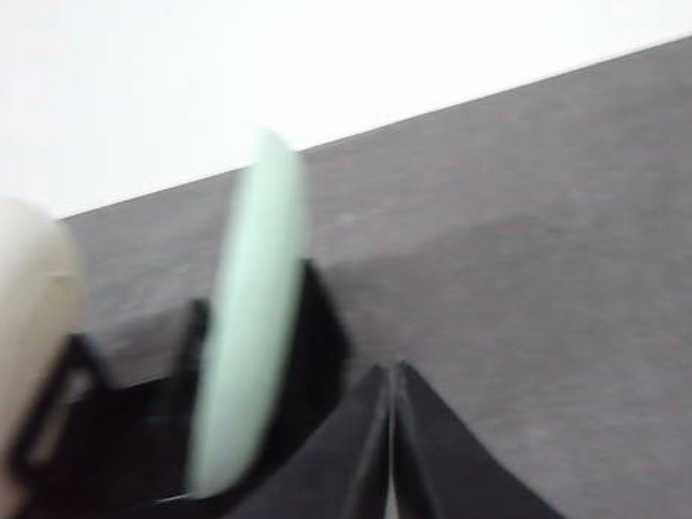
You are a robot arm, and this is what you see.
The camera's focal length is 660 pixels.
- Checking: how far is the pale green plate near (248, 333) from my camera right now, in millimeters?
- Around 280 millimeters.
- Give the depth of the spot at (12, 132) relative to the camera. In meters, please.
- Approximately 0.769 meters.
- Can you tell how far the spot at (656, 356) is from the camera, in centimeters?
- Approximately 35.9 centimeters.
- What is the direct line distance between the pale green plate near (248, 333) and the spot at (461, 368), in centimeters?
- Best guess: 17.0 centimeters.
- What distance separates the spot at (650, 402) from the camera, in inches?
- Its depth is about 13.3 inches.
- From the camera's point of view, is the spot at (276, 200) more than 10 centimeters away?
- Yep.
